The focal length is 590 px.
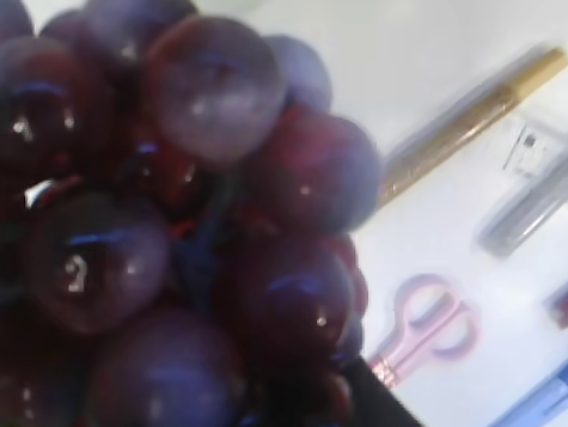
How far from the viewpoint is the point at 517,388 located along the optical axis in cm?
34.4

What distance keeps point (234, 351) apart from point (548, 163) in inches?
10.96

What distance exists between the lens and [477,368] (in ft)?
1.10

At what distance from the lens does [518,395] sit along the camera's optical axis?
1.132 ft

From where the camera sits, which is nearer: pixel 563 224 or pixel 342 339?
pixel 342 339

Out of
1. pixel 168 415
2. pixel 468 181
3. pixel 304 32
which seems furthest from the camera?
pixel 468 181

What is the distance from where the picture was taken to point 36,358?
0.08 meters

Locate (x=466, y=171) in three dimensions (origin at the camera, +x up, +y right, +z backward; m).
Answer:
(0.022, 0.094, -0.309)

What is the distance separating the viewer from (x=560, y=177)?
315mm

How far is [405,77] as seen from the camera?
0.29 m

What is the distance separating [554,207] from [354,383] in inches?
10.26

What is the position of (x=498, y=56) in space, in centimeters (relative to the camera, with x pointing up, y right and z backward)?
(7.8, 10.6, -30.0)

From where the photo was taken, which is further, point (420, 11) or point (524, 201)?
point (524, 201)

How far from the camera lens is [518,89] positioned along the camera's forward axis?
29.6cm

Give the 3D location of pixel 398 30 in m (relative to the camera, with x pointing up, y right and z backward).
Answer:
(0.088, 0.055, -0.287)

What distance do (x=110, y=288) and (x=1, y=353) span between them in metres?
0.02

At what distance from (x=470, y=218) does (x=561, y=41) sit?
0.325ft

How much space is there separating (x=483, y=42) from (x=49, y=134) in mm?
265

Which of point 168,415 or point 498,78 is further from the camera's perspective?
point 498,78

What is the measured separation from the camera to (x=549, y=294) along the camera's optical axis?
0.34 metres

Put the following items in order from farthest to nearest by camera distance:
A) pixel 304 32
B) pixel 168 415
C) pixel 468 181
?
pixel 468 181
pixel 304 32
pixel 168 415

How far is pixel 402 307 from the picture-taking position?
0.32 meters

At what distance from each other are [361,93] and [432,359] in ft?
0.49
